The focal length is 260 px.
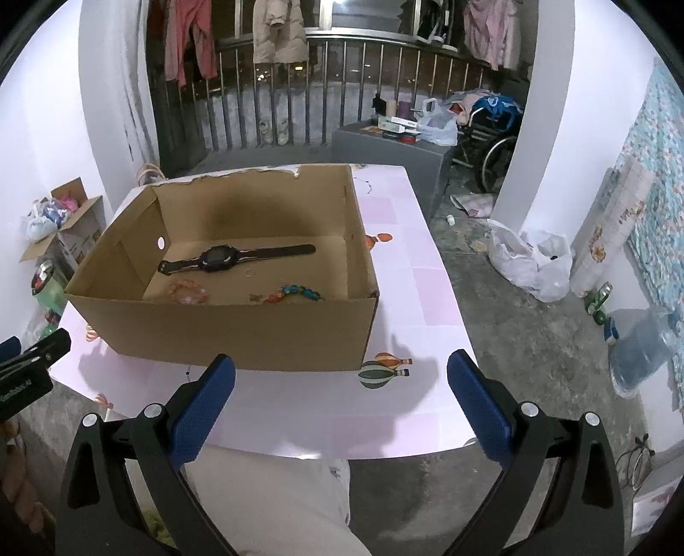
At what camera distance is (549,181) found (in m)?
0.821

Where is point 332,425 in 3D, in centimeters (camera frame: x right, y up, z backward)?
(-0.5, -12.3, -20.6)

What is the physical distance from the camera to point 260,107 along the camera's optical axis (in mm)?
1819

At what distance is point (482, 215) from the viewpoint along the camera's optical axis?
1.313 metres

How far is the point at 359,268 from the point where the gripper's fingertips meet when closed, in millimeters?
99

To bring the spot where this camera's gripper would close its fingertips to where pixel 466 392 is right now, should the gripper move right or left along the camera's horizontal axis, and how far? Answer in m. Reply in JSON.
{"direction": "right", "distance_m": 0.046}

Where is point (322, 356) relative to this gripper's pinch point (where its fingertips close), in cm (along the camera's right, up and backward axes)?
(-1.5, -2.5, -8.5)

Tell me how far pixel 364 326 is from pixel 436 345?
0.120 metres

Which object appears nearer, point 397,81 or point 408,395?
point 408,395

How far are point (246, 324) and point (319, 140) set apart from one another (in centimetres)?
231.4

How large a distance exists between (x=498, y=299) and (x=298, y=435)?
39.74 inches

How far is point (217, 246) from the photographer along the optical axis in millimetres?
340

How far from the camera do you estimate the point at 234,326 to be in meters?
0.178

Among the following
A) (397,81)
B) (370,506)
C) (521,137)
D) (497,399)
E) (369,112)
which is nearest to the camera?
(497,399)

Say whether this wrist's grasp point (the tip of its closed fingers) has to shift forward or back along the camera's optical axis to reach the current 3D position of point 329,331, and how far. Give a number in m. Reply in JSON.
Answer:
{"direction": "forward", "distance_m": 0.056}

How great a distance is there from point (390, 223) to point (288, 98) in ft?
6.773

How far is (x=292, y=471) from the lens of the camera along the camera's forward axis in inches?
7.12

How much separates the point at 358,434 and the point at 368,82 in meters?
2.331

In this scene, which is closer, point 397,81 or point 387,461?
point 387,461

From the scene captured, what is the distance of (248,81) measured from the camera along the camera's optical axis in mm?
1619

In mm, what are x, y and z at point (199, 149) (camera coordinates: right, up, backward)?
(-1253, 1208, -1897)

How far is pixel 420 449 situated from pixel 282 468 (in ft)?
0.396

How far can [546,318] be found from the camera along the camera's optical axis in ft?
2.845

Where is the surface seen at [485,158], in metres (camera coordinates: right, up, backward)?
(0.888, 0.763, -1.281)

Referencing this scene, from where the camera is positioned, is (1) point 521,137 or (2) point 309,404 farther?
(1) point 521,137

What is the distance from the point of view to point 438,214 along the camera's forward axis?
4.286 feet

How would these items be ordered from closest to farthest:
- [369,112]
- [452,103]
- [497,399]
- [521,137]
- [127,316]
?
[497,399] < [127,316] < [521,137] < [452,103] < [369,112]
